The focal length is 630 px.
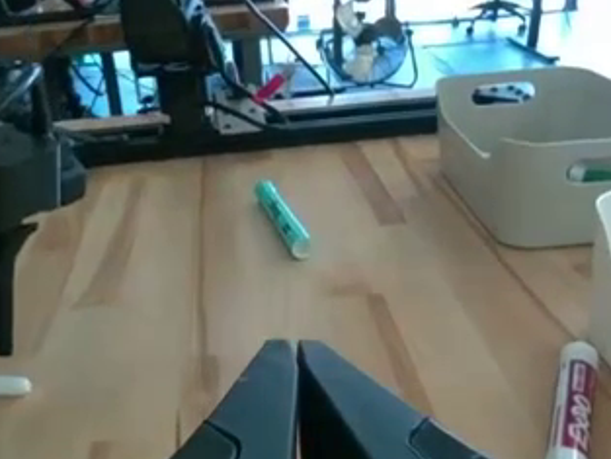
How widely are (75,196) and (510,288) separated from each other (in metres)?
0.282

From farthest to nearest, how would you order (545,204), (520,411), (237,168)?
(237,168), (545,204), (520,411)

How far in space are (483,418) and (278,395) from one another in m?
0.269

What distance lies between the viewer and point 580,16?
4.717 meters

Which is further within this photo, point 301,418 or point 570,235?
point 570,235

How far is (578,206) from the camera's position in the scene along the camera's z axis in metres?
0.455

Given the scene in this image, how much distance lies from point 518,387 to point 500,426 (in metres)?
0.032

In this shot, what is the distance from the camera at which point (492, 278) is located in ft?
1.447

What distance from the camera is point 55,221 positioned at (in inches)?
21.62

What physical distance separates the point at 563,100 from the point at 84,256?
0.444 m

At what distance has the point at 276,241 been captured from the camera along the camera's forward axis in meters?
0.499

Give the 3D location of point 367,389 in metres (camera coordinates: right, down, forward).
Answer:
(0.008, 0.021, 0.085)

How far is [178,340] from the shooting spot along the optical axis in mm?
385

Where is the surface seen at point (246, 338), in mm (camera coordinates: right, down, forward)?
(-36, 67, 386)

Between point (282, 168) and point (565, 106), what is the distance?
0.265m

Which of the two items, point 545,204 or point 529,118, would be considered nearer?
point 545,204

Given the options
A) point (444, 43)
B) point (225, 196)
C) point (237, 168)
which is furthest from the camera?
point (444, 43)

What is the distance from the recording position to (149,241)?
0.507m

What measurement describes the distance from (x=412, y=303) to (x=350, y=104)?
0.385 m

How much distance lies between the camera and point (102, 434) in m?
0.315

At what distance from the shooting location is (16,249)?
342 millimetres

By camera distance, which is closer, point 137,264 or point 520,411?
point 520,411

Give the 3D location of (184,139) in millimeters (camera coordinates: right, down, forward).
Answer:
(-130, -95, 678)
